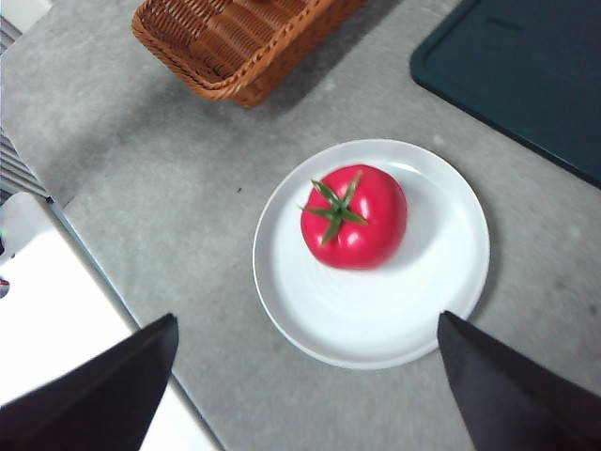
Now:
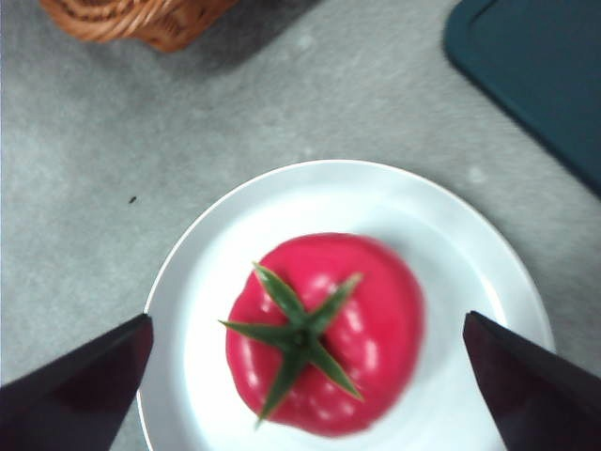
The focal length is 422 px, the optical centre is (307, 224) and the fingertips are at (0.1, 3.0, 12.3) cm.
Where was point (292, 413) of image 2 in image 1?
[337, 252]
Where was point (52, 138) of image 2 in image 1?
[189, 165]
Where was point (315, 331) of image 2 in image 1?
[344, 205]
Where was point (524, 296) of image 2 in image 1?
[468, 195]
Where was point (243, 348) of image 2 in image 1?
[311, 221]
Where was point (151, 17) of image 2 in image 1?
[246, 83]
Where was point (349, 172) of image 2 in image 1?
[362, 146]
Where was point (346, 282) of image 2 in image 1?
[357, 178]
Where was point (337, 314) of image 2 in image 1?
[353, 194]
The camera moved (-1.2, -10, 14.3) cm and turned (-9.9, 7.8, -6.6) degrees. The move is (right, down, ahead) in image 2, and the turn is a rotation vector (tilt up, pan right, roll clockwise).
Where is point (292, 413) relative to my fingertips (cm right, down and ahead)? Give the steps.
Same point in image 1: (337, 252)
Lens distortion: small
Without the rotation = (337, 252) rotated by (9.9, -7.8, 6.6) degrees = (280, 179)
Disparity in y = 179 - 413 = -234 px
Pixels from centre = 179 - 224 = -45 px
Depth = (focal length * move down - pixels from centre * move ahead) / disparity = (422 * (-10) - (-45) * 14.3) / (-234) = (-4220 - (-643.5)) / (-234) = -3576.5 / (-234) = 15.3 cm
Right of the camera = (x - centre x) * depth / focal length = (292 - 307) * 15.3 / 422 = -0.5 cm
Down from the camera = (y - centre y) * depth / focal length = (413 - 224) * 15.3 / 422 = 6.9 cm
Offset = (right, down, depth) - fingertips = (-0.5, 6.9, 15.3) - (0.1, 3.0, 12.3) = (-0.6, 3.9, 3.0) cm
Would the fingertips close on that exact spot? no
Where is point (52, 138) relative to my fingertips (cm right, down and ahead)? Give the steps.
Same point in image 1: (189, 165)
Lens distortion: small
Without the rotation = (189, 165) rotated by (9.9, -7.8, 6.6) degrees = (130, 65)
Disparity in x = 130 - 52 = 78 px
Pixels from centre = 130 - 307 = -177 px
Depth = (focal length * move right - pixels from centre * move ahead) / disparity = (422 * (-1.2) - (-177) * 14.3) / 78 = (-506.4 - (-2531.1)) / 78 = 2024.7 / 78 = 26.0 cm
Right of the camera = (x - centre x) * depth / focal length = (52 - 307) * 26.0 / 422 = -15.7 cm
Down from the camera = (y - centre y) * depth / focal length = (138 - 224) * 26.0 / 422 = -5.3 cm
Offset = (right, down, depth) - fingertips = (-15.7, -5.3, 26.0) - (0.1, 3.0, 12.3) = (-15.8, -8.3, 13.7) cm
Would the fingertips close on that exact spot? no
